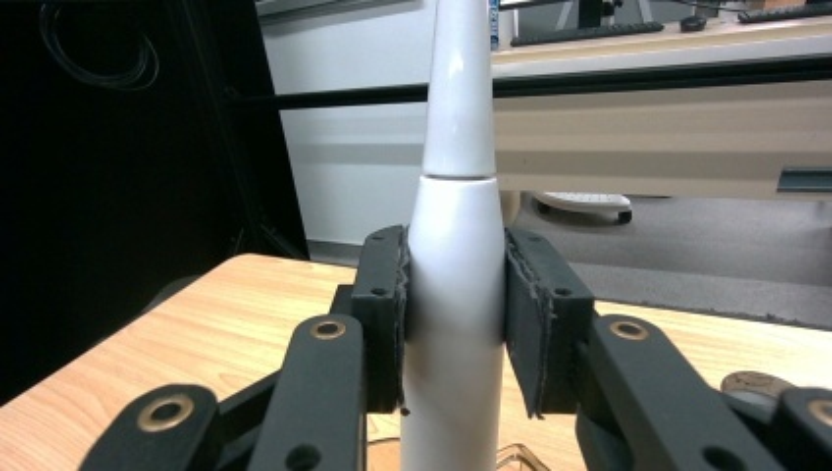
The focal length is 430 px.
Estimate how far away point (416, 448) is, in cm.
11.1
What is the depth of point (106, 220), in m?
1.161
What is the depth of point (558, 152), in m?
1.222
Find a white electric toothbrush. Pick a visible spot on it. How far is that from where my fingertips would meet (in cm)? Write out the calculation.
Where the fingertips would meet: pixel (448, 260), depth ≈ 11.2 cm
White electric toothbrush: pixel (454, 234), depth ≈ 9.1 cm
Forward = object depth - fingertip depth = 9.1 - 11.2 = -2.1 cm
Right of the fingertips ≈ -0.1 cm
Down from the fingertips ≈ -0.7 cm
Straight-line distance = sqrt(forward^2 + right^2 + down^2) = sqrt((-2.1)^2 + (-0.1)^2 + (-0.7)^2) = 2.2 cm
